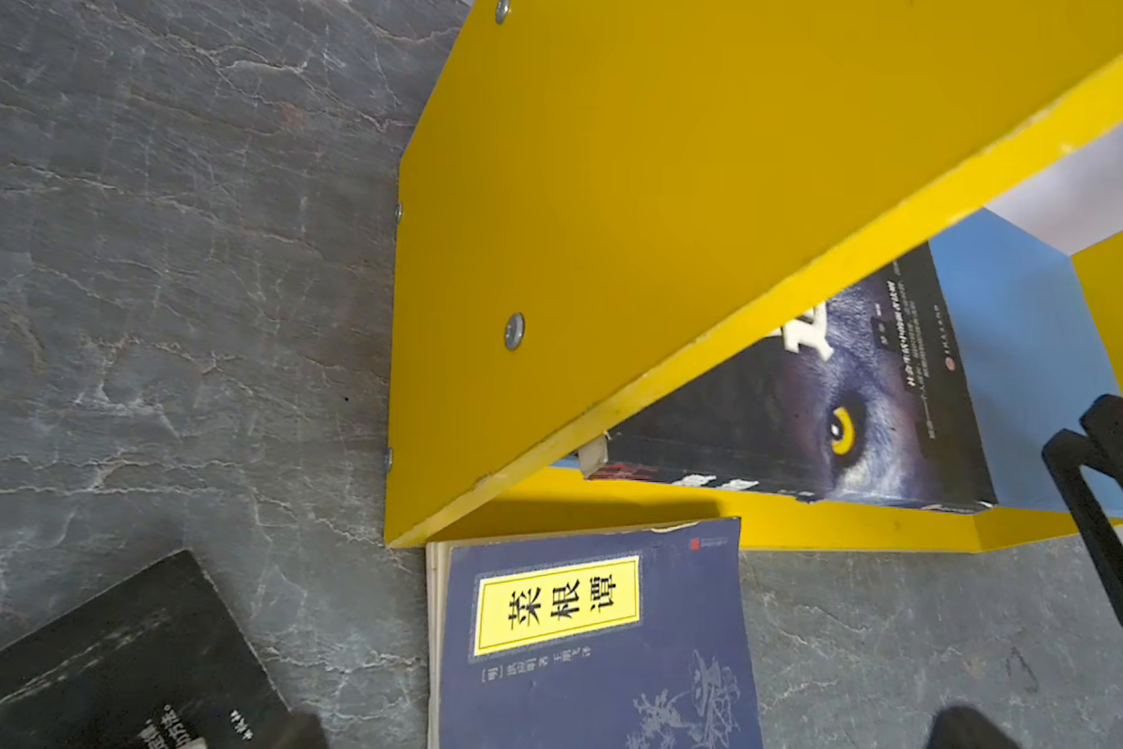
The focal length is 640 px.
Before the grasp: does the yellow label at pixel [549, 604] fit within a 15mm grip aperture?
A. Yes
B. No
B

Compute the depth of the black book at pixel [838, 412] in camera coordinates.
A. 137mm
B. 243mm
B

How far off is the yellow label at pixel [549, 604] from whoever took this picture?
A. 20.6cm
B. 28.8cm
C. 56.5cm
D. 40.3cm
B

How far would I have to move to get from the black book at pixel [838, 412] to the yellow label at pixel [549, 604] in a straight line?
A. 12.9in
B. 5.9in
B

